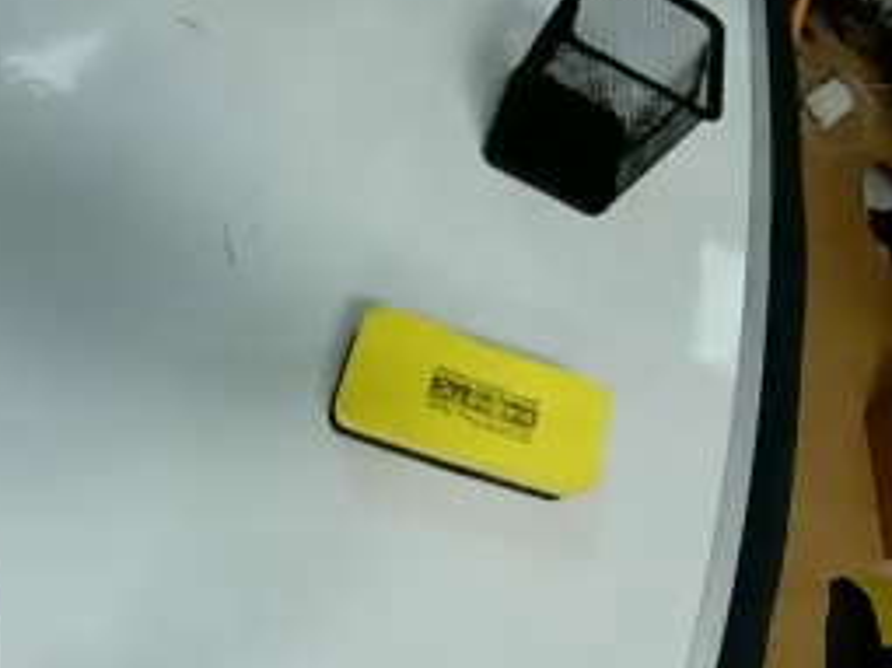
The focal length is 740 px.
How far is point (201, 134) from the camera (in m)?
0.326
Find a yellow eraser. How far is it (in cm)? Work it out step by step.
Pixel: (435, 393)
Endpoints: (346, 362), (602, 447)
Span in the image = √((602 - 346)² + (447 - 362)²) = 270 px
True span ≈ 11.0 cm
Distance = focal length × true span / span in the image = 740 × 11.0 / 270 = 30.1 cm
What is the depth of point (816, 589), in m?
1.211
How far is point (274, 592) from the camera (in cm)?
25.3
